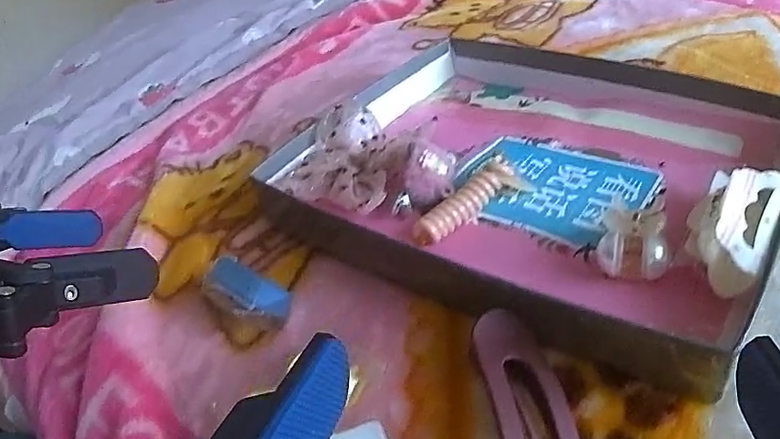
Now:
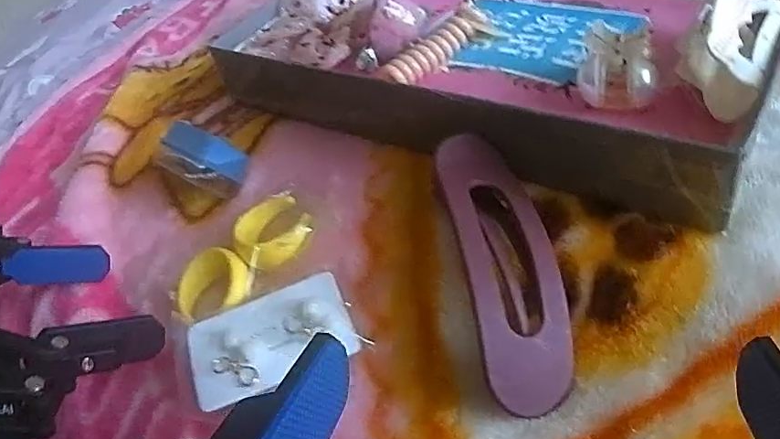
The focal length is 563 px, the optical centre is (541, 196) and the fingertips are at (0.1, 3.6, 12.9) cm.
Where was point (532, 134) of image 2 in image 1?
[556, 314]
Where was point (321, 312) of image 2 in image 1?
out of view
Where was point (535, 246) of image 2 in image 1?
[559, 418]
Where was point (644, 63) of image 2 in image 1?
[658, 240]
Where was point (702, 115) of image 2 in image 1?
[706, 292]
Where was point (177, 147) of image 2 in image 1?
[226, 284]
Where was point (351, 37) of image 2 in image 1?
[386, 182]
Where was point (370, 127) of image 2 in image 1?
[408, 280]
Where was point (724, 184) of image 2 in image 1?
[721, 370]
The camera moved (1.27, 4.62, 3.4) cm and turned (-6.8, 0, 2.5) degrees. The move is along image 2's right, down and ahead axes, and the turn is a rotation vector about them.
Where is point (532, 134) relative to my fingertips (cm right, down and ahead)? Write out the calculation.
Match in image 1: (556, 314)
Lens distortion: small
Corrected for the turn = (556, 314) rotated by (6.8, 0, -2.5) degrees = (559, 245)
Disparity in y = 245 - 134 = 111 px
Pixels from centre = 245 - 196 = 49 px
Depth = (focal length * move down - pixels from centre * move ahead) / disparity = (563 * 4.62 - 49 * 3.4) / 111 = (2601.06 - 166.6) / 111 = 2434.46 / 111 = 21.9 cm
Right of the camera = (x - centre x) * depth / focal length = (532 - 541) * 21.9 / 563 = -0.4 cm
Down from the camera = (y - centre y) * depth / focal length = (134 - 196) * 21.9 / 563 = -2.4 cm
Offset = (right, down, depth) - fingertips = (-0.4, -2.4, 21.9) - (0.1, 3.6, 12.9) = (-0.5, -6.0, 9.0) cm
Between the fingers? no
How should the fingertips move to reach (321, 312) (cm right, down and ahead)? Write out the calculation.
Match in image 1: out of view, so can't triangulate
Depth by eye: about 18.6 cm
Right of the camera: about -7.8 cm
Down from the camera: about 4.1 cm
Offset = (right, down, depth) - fingertips = (-7.8, 4.1, 18.6) - (0.1, 3.6, 12.9) = (-7.9, 0.5, 5.7) cm
Between the fingers? no
